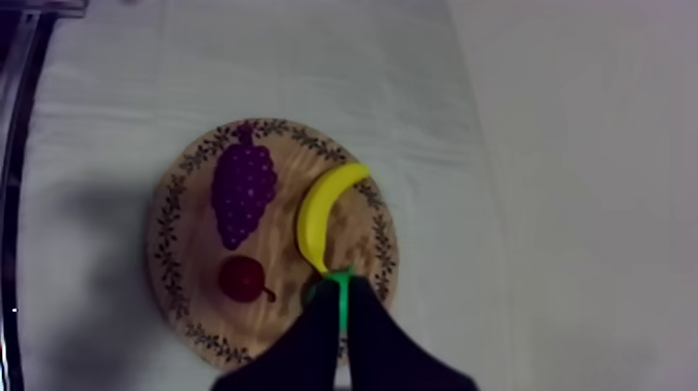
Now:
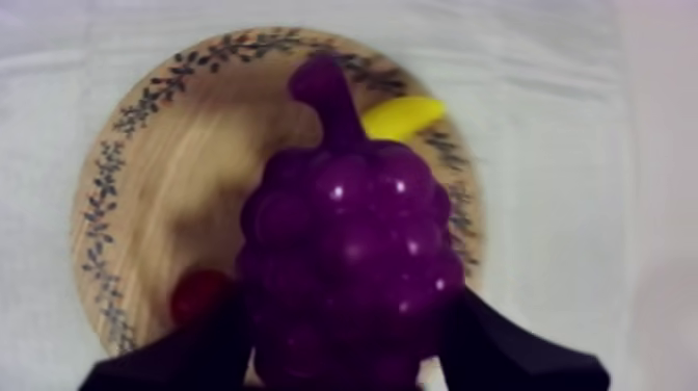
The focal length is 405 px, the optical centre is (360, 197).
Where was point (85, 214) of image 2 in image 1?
[158, 220]
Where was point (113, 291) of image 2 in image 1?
[175, 273]
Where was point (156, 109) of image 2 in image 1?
[206, 159]
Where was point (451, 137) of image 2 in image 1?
[372, 188]
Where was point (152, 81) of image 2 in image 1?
[203, 141]
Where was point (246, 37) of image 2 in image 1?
[257, 123]
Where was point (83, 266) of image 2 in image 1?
[155, 255]
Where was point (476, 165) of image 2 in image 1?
[386, 206]
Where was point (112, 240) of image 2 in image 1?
[176, 239]
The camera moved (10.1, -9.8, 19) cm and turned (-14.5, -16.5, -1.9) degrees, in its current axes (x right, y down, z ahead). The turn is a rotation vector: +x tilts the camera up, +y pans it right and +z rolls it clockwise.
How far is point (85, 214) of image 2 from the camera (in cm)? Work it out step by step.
Match in image 1: (158, 220)
Lens distortion: too large to triangulate
Estimated depth ≈ 23.8 cm
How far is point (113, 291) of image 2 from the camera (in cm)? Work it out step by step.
Match in image 1: (175, 273)
Lens distortion: too large to triangulate
Estimated depth ≈ 24.6 cm
